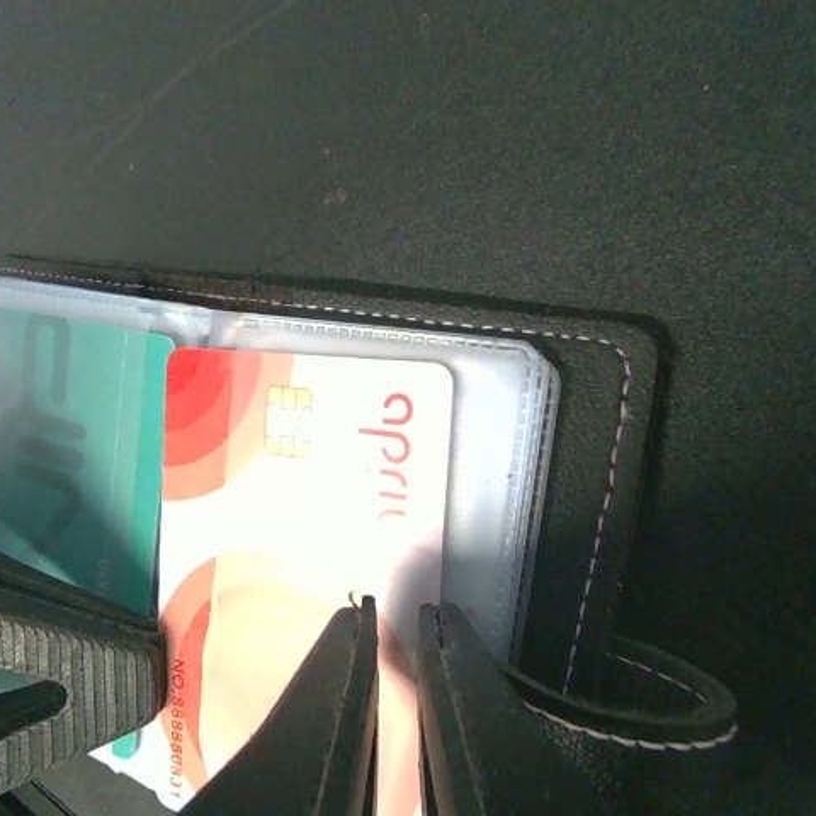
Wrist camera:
### Teleop check — nudging the hand 4cm forward, would it still be short of the card at (305, 459)? Reply YES or NO.
NO

### Do I correct left or right to get aligned with the card at (305, 459)?
left

### To have my jaws aim straight at the card at (305, 459), which way in my camera view: up or down?
up

